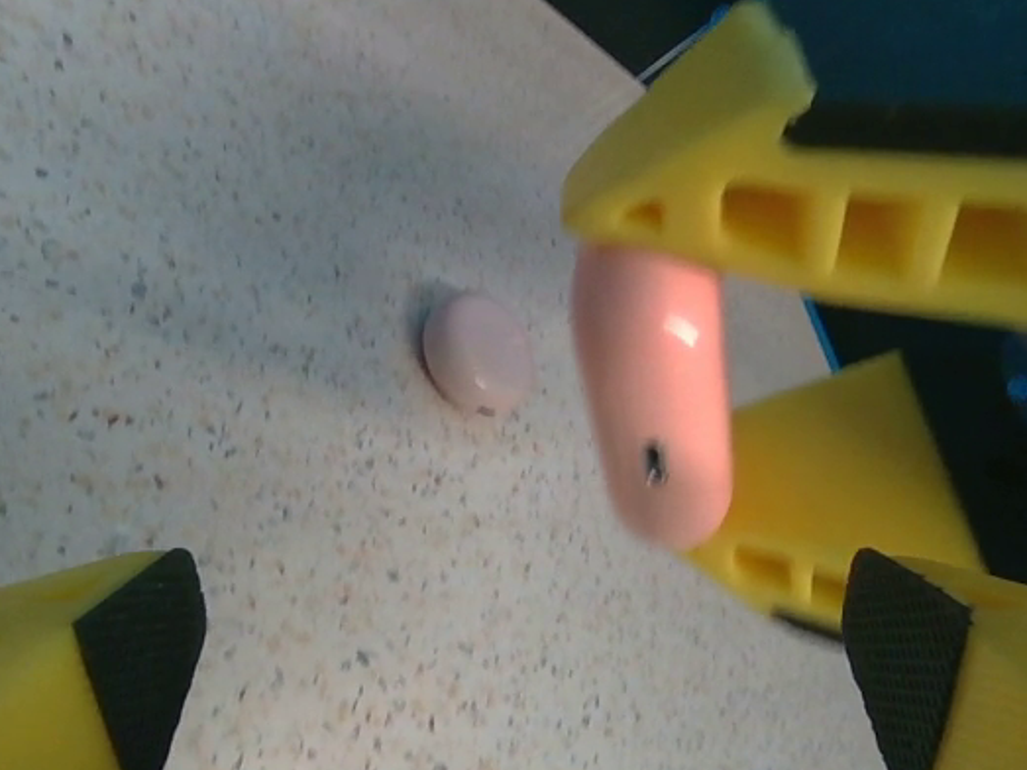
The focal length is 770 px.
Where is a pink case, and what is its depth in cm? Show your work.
Pixel: (654, 397)
Edge pixels: (589, 403), (729, 391)
Apparent span = √((729 - 589)² + (403 - 391)²) = 141 px
Actual span ≈ 2.0 cm
Depth = focal length · actual span / apparent span = 770 · 2.0 / 141 = 10.9 cm
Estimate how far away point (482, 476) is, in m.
0.280
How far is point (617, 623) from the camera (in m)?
0.301
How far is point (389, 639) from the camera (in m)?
0.218
